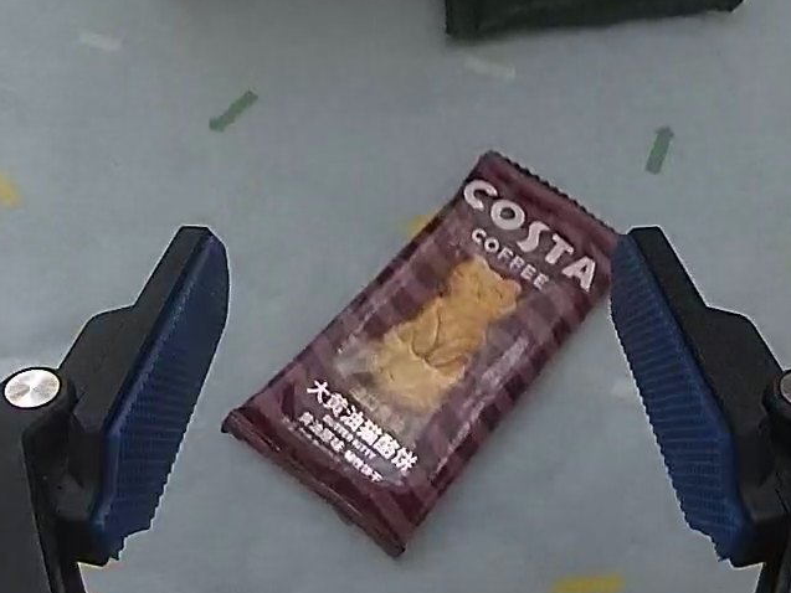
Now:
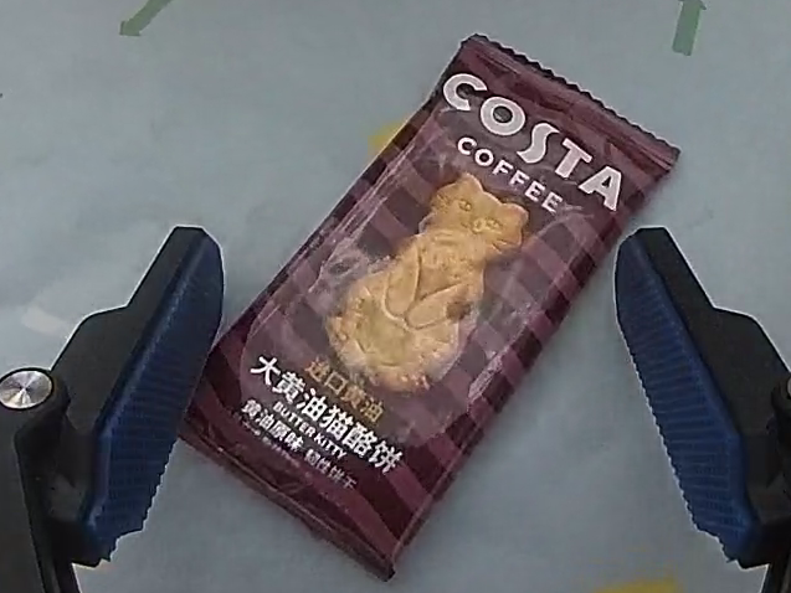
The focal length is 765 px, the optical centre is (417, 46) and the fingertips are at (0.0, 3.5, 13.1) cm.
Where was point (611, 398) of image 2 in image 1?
[580, 431]
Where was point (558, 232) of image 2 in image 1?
[544, 303]
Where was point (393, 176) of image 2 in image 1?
[422, 255]
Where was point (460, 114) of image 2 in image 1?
[475, 211]
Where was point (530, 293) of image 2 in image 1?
[520, 347]
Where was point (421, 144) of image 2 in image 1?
[444, 232]
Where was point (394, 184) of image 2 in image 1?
[422, 260]
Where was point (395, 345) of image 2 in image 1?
[417, 377]
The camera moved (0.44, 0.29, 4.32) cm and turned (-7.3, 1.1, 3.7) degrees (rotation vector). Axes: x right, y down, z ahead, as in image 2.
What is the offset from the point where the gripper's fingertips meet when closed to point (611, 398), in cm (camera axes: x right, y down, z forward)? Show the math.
Same point in image 1: (580, 431)
Lens distortion: too large to triangulate
Depth by eye ~ 11.6 cm
Right of the camera ~ 3.3 cm
Down from the camera ~ 5.9 cm
From the fingertips = (right, down, depth) - fingertips = (3.3, 5.9, 11.6) - (0.0, 3.5, 13.1) = (3.3, 2.4, -1.5) cm
If I closed now, would that point be between the fingertips? no
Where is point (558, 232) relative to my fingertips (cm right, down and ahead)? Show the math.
Same point in image 1: (544, 303)
Lens distortion: too large to triangulate
Depth by eye ~ 12.5 cm
Right of the camera ~ 2.4 cm
Down from the camera ~ 3.2 cm
From the fingertips = (right, down, depth) - fingertips = (2.4, 3.2, 12.5) - (0.0, 3.5, 13.1) = (2.4, -0.3, -0.6) cm
If I closed now, would that point be between the fingertips? maybe
